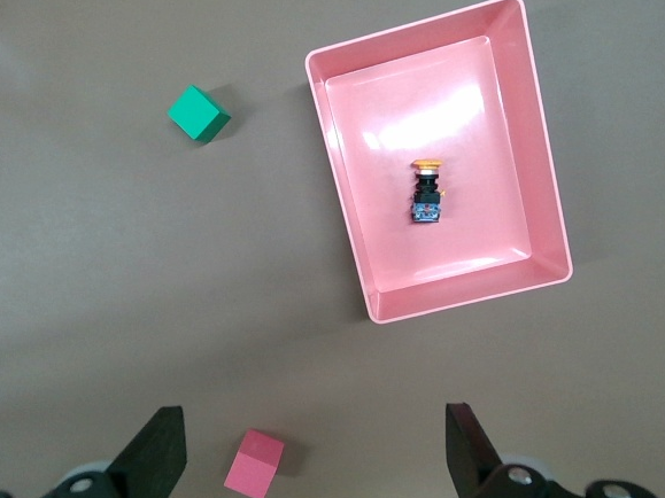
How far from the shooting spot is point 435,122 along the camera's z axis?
1.913ft

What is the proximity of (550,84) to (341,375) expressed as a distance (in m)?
0.491

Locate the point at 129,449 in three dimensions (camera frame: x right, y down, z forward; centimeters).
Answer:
(-5.5, 5.4, 12.1)

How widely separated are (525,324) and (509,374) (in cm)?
7.9

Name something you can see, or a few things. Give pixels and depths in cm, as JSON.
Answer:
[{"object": "tray", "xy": [550, 203], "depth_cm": 51.1}]

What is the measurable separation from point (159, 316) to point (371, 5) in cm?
52.5

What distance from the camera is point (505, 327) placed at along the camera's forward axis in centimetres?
62.1

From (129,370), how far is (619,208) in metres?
0.743

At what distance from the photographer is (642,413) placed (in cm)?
62.3

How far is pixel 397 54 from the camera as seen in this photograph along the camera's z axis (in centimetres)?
55.5

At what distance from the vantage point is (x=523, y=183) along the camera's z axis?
1.878 feet

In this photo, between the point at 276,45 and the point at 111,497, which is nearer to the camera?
the point at 111,497

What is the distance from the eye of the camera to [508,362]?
629 millimetres

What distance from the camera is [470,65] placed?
0.567 m

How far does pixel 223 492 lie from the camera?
708mm

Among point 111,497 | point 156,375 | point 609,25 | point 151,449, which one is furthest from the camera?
point 156,375

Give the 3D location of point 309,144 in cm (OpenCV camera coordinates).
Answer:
(-3.1, -14.3, 60.4)

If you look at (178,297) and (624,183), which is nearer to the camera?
(624,183)
